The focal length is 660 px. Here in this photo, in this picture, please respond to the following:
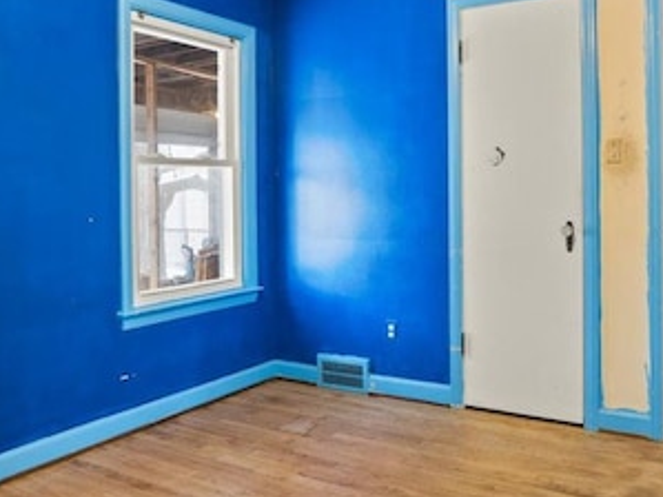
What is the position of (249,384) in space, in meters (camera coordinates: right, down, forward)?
(-0.49, 0.83, 4.16)

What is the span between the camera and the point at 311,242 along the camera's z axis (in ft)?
13.8

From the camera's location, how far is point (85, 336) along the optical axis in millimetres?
3241

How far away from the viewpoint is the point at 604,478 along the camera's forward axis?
2.68 meters

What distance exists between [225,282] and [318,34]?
5.42 feet

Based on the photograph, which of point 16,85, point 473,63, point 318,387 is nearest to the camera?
point 16,85

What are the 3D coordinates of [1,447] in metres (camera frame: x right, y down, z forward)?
(-1.37, 0.82, 2.94)

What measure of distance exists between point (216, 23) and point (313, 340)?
2.02 meters

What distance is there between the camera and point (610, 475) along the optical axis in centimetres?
270

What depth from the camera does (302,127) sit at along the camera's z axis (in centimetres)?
420

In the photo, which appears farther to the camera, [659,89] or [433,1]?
[433,1]

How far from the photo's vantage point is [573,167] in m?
3.19

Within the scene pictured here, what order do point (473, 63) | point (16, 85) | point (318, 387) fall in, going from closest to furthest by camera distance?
point (16, 85) → point (473, 63) → point (318, 387)

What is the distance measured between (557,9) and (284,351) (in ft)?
8.71

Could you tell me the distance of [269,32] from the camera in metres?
4.23

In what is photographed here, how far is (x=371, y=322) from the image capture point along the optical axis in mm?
3984

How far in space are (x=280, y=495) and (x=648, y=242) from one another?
201cm

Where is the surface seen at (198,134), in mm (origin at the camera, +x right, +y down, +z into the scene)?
(-800, -708, 4051)

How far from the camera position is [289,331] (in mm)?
4347

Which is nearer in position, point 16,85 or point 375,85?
point 16,85

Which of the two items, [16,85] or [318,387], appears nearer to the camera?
[16,85]

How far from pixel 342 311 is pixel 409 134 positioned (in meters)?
1.17

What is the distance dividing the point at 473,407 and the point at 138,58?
269 cm
